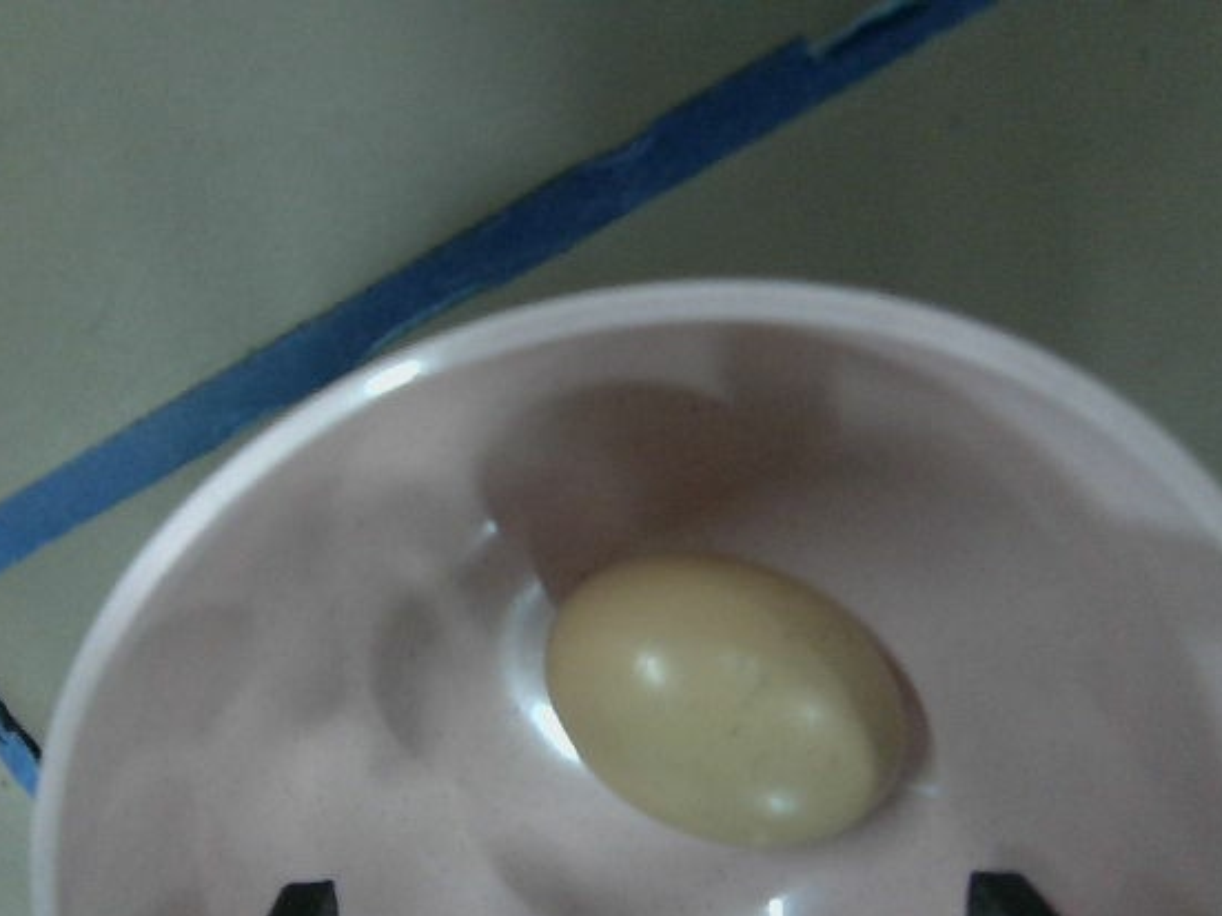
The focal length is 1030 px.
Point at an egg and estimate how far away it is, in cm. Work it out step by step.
Location: (719, 688)
Edges: (548, 646), (903, 753)
Apparent size = sqrt((903 - 548)^2 + (753 - 646)^2) = 371 px
Real size ≈ 6.1 cm
Distance = focal length * real size / apparent size = 1030 * 6.1 / 371 = 16.9 cm
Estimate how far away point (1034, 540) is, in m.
0.162
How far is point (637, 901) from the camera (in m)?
0.192
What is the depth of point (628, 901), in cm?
19.2
